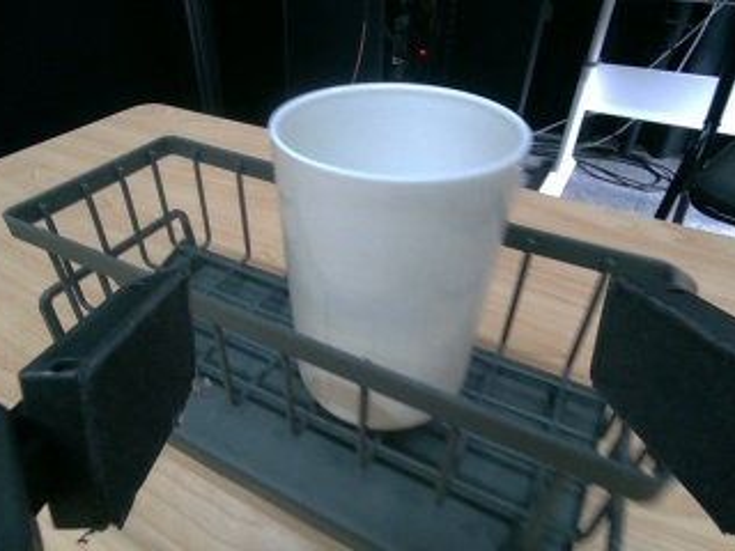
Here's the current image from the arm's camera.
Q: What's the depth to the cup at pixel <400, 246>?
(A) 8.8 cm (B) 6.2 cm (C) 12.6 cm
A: C
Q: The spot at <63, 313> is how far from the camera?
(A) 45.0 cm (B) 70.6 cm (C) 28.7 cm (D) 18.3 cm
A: C
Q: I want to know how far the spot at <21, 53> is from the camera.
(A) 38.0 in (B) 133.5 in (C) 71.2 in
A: A
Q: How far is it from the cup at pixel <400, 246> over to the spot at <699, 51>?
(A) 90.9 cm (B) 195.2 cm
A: B
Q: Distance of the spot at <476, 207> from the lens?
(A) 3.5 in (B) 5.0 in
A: B
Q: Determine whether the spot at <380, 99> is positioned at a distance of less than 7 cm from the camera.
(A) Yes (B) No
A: B
